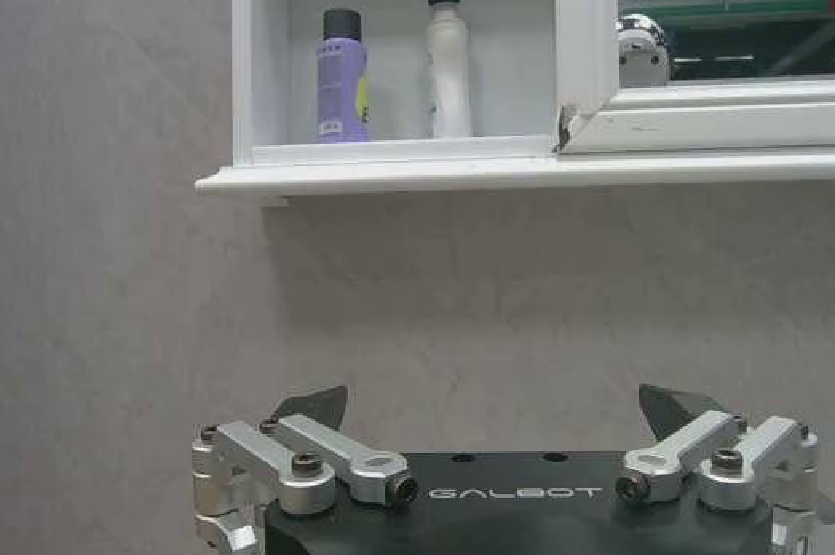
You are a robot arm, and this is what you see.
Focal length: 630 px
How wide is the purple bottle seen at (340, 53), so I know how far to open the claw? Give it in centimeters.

about 4.0 cm

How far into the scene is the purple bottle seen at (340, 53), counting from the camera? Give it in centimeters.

about 52.4 cm

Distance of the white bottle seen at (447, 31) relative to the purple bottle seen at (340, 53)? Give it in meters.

about 0.100 m

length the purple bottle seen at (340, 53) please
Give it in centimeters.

about 11.3 cm

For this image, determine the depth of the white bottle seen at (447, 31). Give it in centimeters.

about 55.8 cm

